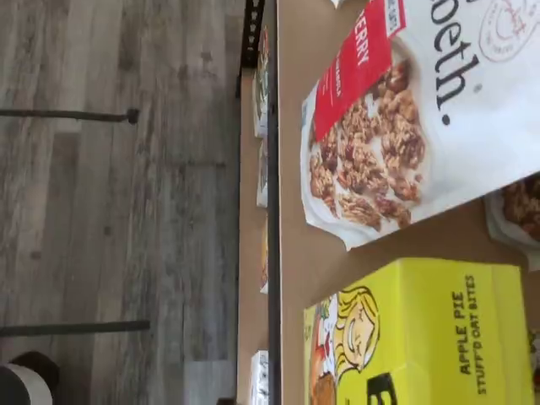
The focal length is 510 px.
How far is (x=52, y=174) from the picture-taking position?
1.090m

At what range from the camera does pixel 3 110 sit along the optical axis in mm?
1125

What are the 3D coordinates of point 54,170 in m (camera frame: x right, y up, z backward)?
(-0.476, 0.089, -1.094)

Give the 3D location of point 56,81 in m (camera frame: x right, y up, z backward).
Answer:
(-0.502, 0.296, -1.164)

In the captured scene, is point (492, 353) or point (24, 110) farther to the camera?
point (24, 110)

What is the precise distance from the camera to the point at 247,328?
37.81 inches

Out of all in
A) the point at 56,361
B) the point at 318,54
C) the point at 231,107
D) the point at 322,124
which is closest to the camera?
the point at 322,124

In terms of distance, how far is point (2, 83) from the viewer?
45.20 inches

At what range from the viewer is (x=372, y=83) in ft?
0.837

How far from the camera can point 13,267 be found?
1018mm

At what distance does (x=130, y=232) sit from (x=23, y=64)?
0.478 m

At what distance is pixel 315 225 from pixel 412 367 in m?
0.174

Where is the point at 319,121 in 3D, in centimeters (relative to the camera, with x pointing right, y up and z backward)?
(2.6, 5.6, -31.6)

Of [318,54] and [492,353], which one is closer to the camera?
[492,353]

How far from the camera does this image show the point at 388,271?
19.4 centimetres

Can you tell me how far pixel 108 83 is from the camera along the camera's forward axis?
1177 millimetres

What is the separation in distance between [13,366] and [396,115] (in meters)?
0.655

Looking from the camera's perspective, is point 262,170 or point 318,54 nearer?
point 318,54

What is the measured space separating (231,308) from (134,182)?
344 millimetres

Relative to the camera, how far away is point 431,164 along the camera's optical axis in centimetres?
22.7

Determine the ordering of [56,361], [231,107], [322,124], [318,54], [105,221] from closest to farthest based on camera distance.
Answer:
[322,124], [318,54], [56,361], [105,221], [231,107]

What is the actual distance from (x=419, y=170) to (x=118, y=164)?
973mm

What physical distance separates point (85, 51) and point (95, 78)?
0.262 feet
